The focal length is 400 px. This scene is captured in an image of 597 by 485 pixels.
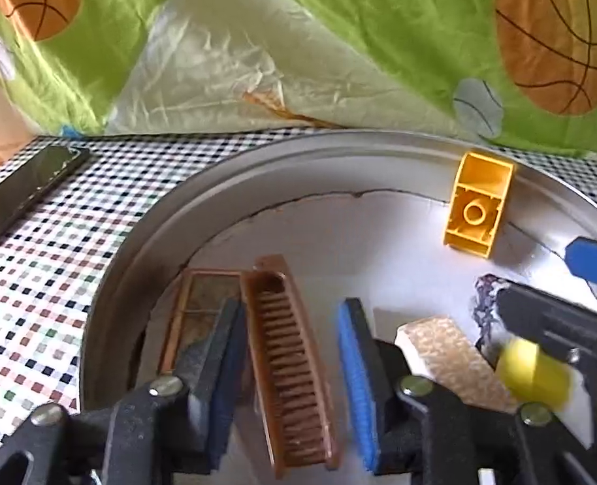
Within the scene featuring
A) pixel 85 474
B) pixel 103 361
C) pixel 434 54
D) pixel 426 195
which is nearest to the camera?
pixel 85 474

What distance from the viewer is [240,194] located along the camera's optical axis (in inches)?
9.53

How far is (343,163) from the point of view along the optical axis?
26.5 cm

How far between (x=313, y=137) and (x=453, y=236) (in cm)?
10.9

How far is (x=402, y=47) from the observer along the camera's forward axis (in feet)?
1.035

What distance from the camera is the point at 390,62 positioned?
33.0 cm

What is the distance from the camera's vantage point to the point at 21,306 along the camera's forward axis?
21.4cm

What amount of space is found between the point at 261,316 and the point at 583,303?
0.615 feet

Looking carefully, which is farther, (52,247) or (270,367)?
(52,247)

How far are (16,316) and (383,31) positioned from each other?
1.182 feet

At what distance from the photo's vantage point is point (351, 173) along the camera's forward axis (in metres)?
0.270

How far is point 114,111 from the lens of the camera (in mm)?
350

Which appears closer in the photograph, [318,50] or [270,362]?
[270,362]

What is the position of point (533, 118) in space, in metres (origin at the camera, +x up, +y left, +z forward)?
(0.121, -0.241, 0.341)

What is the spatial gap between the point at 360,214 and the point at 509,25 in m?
0.219

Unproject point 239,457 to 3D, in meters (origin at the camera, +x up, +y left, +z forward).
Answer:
(-0.091, 0.024, 0.149)

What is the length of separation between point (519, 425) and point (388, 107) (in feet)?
1.146

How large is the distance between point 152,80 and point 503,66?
334mm

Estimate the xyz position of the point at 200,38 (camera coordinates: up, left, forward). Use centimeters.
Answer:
(18.5, 8.9, 32.3)

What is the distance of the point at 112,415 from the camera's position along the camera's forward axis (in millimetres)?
71

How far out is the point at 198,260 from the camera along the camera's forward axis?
0.229 m

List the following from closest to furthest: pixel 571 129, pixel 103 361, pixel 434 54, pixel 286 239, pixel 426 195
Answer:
pixel 103 361, pixel 286 239, pixel 426 195, pixel 434 54, pixel 571 129

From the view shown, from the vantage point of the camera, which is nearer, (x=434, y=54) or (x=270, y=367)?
(x=270, y=367)
